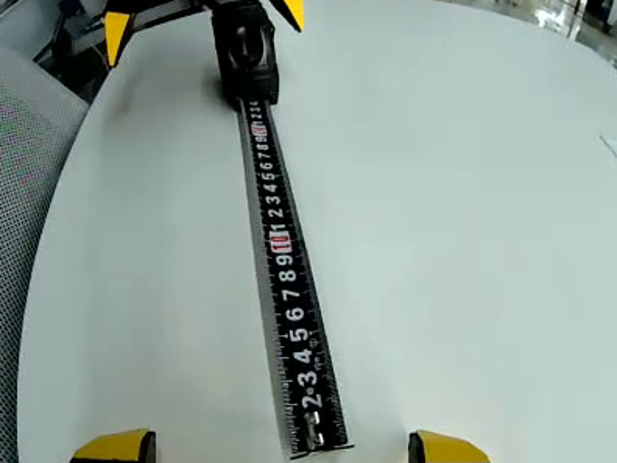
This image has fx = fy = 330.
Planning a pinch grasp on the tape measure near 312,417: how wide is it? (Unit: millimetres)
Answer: roughly 26 millimetres
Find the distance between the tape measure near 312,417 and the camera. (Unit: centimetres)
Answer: About 12.9 centimetres.
